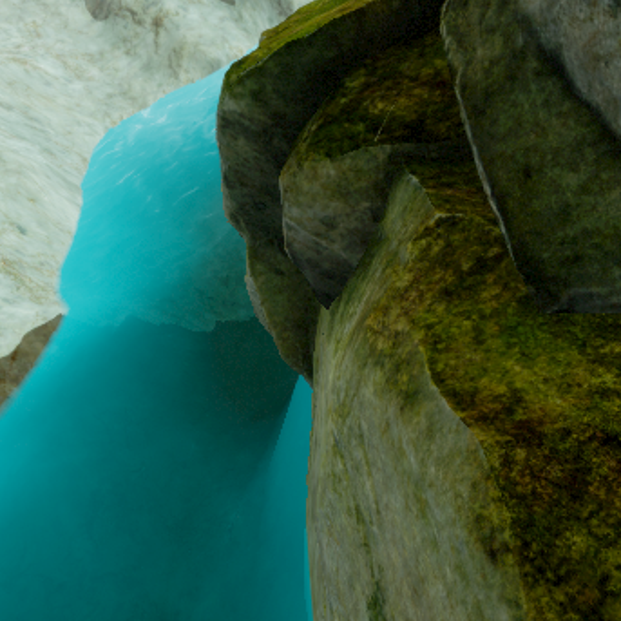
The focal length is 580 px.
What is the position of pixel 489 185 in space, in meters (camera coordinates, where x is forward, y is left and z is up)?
(3.50, -1.05, 0.76)

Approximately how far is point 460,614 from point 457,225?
234 centimetres

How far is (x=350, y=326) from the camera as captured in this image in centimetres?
536

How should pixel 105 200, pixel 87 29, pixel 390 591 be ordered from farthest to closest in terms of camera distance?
pixel 87 29
pixel 105 200
pixel 390 591

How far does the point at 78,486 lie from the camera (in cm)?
1372

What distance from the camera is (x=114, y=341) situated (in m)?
16.6

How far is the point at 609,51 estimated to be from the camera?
9.00 ft

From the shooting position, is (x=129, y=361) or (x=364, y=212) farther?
(x=129, y=361)

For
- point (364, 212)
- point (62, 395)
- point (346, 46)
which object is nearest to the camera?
point (364, 212)

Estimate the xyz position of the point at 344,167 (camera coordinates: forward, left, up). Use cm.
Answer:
(586, -34, 149)

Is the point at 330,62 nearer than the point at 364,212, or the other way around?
the point at 364,212

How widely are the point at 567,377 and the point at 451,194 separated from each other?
1.93 meters

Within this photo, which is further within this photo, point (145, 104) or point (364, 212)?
point (145, 104)

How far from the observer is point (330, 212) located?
19.9 ft

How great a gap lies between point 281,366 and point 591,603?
17019mm

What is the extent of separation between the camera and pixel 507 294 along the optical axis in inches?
143

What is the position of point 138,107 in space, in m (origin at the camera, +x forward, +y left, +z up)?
(27.62, 8.79, 10.41)

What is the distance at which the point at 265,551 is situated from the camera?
39.8 ft

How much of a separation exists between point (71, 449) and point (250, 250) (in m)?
7.87

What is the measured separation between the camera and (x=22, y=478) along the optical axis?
13.2 m

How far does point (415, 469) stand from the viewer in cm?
355

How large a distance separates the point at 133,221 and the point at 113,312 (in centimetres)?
715

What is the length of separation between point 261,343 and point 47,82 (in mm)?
17501
